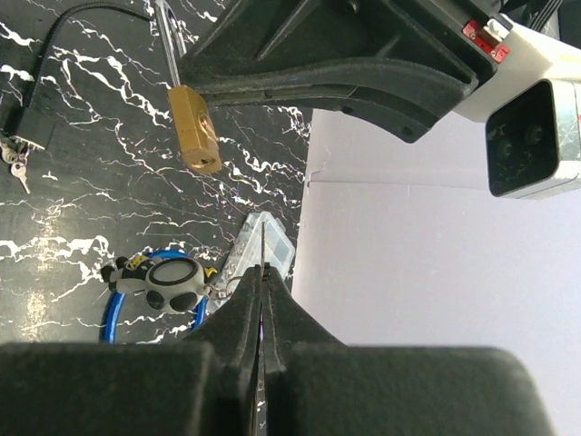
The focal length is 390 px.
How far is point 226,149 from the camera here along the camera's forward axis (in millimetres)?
655

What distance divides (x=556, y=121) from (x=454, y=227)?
0.64m

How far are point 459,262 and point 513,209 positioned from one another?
0.432ft

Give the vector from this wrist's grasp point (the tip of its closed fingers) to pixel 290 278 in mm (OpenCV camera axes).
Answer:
(11, 115, 738)

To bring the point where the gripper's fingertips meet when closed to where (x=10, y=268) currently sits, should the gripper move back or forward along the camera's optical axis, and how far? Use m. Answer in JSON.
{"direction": "forward", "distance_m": 0.222}

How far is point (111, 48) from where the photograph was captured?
455 mm

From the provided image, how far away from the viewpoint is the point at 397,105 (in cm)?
18.5

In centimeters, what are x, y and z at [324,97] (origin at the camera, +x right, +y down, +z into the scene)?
(1.5, -5.5, 18.3)

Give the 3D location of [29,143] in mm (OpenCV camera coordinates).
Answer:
(-256, -73, 368)

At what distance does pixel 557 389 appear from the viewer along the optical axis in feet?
2.14

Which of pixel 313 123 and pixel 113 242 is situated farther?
pixel 313 123

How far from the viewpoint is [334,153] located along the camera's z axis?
911mm

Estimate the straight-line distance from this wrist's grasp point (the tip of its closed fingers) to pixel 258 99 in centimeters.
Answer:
7.8

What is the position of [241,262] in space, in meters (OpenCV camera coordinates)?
(-0.085, 0.077, 0.668)

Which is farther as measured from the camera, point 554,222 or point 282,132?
point 282,132

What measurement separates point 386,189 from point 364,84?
68.9cm

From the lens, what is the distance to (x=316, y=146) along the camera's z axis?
924 mm

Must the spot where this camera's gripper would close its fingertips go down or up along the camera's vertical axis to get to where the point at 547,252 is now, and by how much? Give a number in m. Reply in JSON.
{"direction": "down", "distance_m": 0.039}

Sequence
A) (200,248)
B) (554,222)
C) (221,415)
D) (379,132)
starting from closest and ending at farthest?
(221,415) < (200,248) < (554,222) < (379,132)

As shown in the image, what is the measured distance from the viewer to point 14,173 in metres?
0.37

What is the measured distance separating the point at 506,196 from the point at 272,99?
0.380 feet

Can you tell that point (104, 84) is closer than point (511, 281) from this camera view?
Yes

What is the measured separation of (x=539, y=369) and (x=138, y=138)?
2.376ft

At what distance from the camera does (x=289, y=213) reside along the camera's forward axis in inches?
33.54

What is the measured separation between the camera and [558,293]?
673 millimetres

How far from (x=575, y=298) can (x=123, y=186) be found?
2.351 ft

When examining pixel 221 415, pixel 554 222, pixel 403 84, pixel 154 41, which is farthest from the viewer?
pixel 554 222
